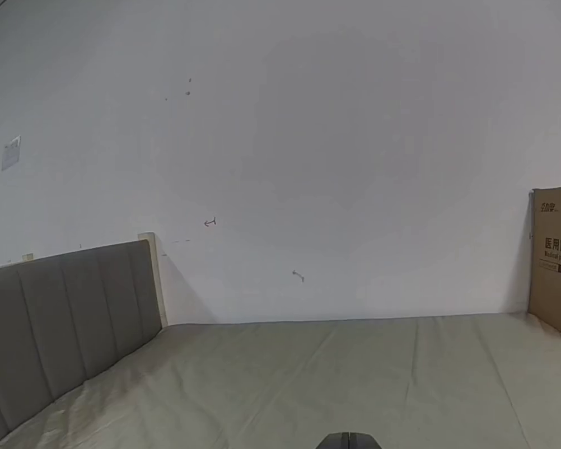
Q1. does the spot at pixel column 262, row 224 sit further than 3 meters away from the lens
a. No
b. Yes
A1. a

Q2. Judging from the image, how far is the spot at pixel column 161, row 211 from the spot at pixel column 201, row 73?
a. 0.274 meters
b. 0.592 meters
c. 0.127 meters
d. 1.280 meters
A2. b

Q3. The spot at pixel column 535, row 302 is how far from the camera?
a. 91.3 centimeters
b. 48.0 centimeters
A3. a

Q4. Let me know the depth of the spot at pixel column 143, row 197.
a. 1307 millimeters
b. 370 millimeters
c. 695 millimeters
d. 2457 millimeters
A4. a

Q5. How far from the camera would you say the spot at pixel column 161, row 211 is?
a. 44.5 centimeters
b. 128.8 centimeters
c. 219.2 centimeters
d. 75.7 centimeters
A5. b

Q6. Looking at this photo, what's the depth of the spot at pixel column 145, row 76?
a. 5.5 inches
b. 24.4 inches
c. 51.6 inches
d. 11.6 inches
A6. c

